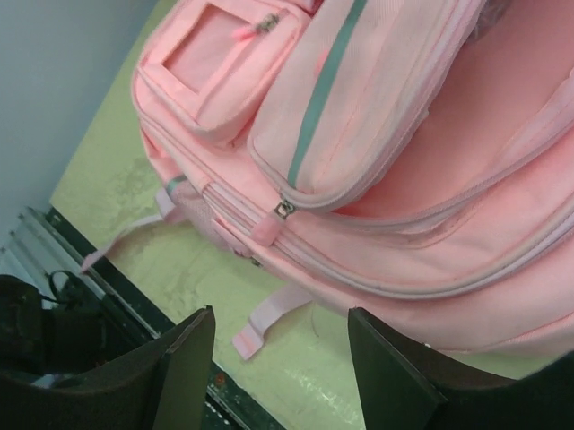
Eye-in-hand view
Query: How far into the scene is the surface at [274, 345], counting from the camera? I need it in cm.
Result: Approx. 32.5 cm
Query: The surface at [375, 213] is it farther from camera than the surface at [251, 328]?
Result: No
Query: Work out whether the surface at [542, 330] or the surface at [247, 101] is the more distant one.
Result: The surface at [247, 101]
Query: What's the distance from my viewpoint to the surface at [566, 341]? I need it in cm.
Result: Approx. 15.9 cm
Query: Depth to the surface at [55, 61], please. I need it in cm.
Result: Approx. 54.5 cm
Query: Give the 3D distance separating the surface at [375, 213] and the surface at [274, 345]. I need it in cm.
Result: Approx. 19.0 cm
